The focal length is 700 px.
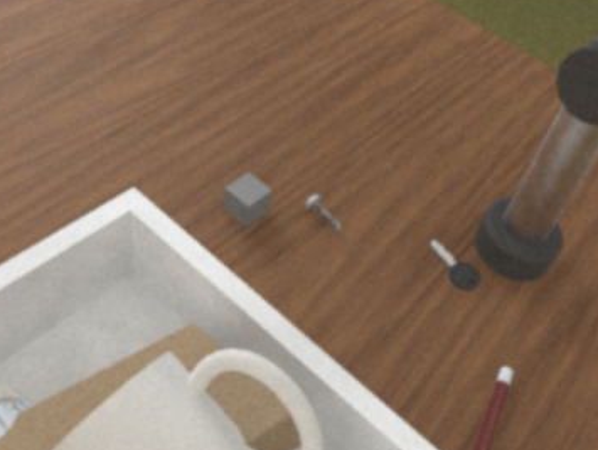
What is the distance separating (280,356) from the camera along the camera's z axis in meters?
0.441

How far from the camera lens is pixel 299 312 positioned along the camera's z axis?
53.4 centimetres

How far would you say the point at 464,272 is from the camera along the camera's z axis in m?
0.573

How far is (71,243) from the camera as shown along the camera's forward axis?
17.98 inches

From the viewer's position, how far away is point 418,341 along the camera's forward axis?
0.531 metres

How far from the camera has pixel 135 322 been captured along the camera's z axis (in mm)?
510

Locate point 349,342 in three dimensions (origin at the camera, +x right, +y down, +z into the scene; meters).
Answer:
(0.038, 0.086, 0.523)

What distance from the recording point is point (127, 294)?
0.523 metres

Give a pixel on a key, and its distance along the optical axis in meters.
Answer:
[459, 270], 0.574 meters

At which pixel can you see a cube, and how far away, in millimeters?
(246,199), 562 millimeters

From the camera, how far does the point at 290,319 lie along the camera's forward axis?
52.9 centimetres

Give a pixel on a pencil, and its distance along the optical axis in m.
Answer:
(489, 425), 0.486 m
